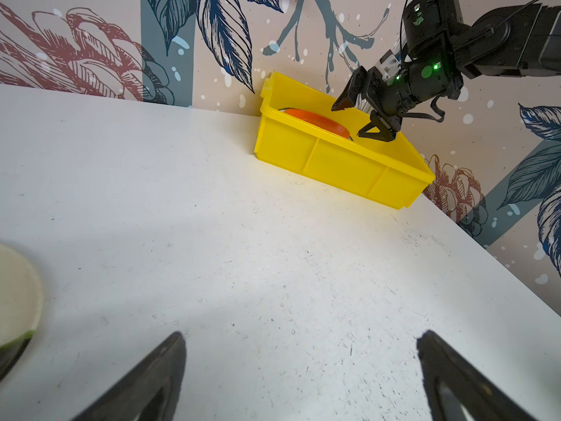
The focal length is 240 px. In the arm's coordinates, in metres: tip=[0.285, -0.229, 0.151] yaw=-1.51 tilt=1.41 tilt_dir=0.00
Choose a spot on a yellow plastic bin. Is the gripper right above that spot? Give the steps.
Yellow plastic bin: pixel (381, 171)
Where the gripper would land: below the image
Gap right in the image ≈ 0.193 m
Gap up in the image ≈ 0.364 m
Image right, in the arm's axes = (cos(yaw), sin(yaw)) = (cos(-1.51), sin(-1.51)) = (0.061, -0.998)
Image up, in the arm's axes = (-sin(yaw), cos(yaw)) = (0.998, 0.061)
Move = gap right × image right + gap up × image up = 0.193 × (0.061, -0.998) + 0.364 × (0.998, 0.061) = (0.375, -0.170) m
Goal = tip + move = (0.285, -0.229) + (0.375, -0.170) = (0.660, -0.399) m
Distance to move = √(0.375² + (-0.170)²) = 0.412 m
Lined up (within 0.02 m)? 0.412 ≥ 0.02, so no
